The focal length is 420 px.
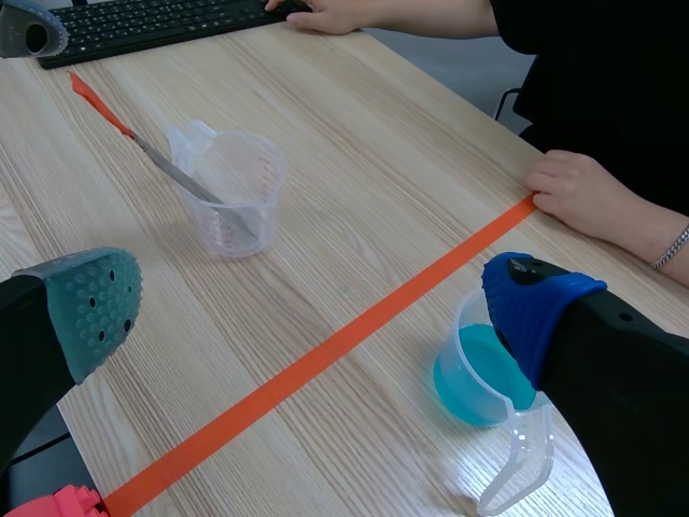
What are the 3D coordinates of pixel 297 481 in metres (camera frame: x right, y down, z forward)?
(-0.038, 0.159, 0.296)

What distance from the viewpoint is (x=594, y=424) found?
7.8 cm

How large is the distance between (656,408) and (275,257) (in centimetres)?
36.4

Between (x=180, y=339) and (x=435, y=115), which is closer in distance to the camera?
(x=180, y=339)

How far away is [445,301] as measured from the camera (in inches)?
15.87

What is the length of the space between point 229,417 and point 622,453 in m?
0.29

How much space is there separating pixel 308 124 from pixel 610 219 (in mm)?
370

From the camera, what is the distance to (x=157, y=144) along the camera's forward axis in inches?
18.76

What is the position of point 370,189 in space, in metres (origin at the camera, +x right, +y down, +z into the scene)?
(0.022, -0.077, 0.481)

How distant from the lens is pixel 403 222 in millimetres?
457

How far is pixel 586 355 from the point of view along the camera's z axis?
0.08m

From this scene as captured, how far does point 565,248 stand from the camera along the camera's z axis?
467 mm

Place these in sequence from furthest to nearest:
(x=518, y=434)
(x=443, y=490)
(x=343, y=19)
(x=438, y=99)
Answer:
(x=343, y=19) → (x=438, y=99) → (x=443, y=490) → (x=518, y=434)

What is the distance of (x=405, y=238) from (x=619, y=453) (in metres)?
0.38

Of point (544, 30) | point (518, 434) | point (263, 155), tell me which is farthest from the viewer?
point (544, 30)

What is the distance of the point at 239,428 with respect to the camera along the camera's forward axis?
0.31 metres

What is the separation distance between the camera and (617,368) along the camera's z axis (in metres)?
0.07

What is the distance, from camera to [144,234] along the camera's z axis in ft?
1.32

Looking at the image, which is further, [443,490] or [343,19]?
[343,19]

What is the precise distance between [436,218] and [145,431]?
34.0cm

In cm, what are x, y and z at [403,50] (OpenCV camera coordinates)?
(10.9, -43.2, 87.8)

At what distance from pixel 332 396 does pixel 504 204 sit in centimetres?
30.8

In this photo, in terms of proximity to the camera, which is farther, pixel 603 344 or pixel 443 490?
pixel 443 490
